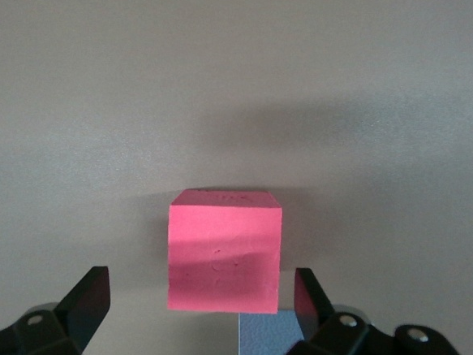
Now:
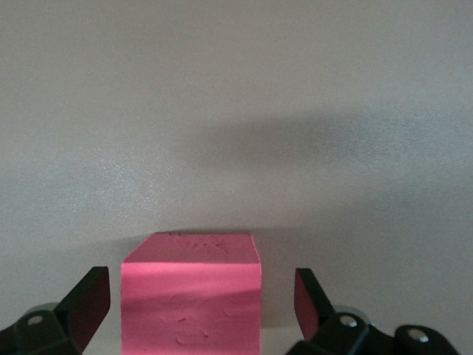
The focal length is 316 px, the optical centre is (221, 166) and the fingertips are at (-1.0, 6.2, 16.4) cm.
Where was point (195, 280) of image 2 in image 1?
[228, 220]
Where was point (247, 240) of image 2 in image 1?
[266, 195]
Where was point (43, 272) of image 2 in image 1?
[89, 220]
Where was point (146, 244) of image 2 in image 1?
[182, 195]
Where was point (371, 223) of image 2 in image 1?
[371, 186]
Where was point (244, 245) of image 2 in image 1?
[265, 198]
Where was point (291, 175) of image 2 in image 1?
[302, 146]
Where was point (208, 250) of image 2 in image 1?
[236, 200]
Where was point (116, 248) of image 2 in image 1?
[153, 201]
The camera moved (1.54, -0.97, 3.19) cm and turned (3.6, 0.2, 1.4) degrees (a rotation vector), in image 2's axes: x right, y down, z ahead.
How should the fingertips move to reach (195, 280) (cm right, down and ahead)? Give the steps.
Match in image 1: (228, 220)
Lens distortion: small
With the camera's turn undone = (228, 220) rotated by (-3.6, -0.2, -1.4) degrees = (229, 240)
Shift in y = 240 − 280 = -40 px
Pixels from centre = 240 − 166 = 74 px
Depth = (focal length × move down − pixels from centre × move ahead) / shift = (316 × (-0.97) − 74 × 3.19) / (-40) = (-306.52 − 236.06) / (-40) = -542.58 / (-40) = 13.6 cm
Right of the camera = (x − centre x) × depth / focal length = (195 − 221) × 13.6 / 316 = -1.1 cm
Down from the camera = (y − centre y) × depth / focal length = (280 − 166) × 13.6 / 316 = 4.9 cm
Offset = (right, down, depth) − fingertips = (-1.1, 4.9, 13.6) − (-1.0, 6.2, 16.4) = (-0.1, -1.3, -2.8) cm
Would the fingertips close on that exact spot? maybe
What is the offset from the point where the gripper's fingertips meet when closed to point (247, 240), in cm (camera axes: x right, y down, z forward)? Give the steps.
Match in image 1: (266, 195)
Lens distortion: small
With the camera's turn undone = (266, 195) rotated by (-3.6, -0.2, -1.4) degrees = (266, 214)
Shift in y = 214 − 240 = -26 px
Pixels from centre = 214 − 166 = 48 px
Depth = (focal length × move down − pixels from centre × move ahead) / shift = (316 × (-0.97) − 48 × 3.19) / (-26) = (-306.52 − 153.12) / (-26) = -459.64 / (-26) = 17.7 cm
Right of the camera = (x − centre x) × depth / focal length = (247 − 221) × 17.7 / 316 = 1.5 cm
Down from the camera = (y − centre y) × depth / focal length = (240 − 166) × 17.7 / 316 = 4.1 cm
Offset = (right, down, depth) − fingertips = (1.5, 4.1, 17.7) − (-1.0, 6.2, 16.4) = (2.5, -2.1, 1.3) cm
Would the fingertips close on that exact spot? no
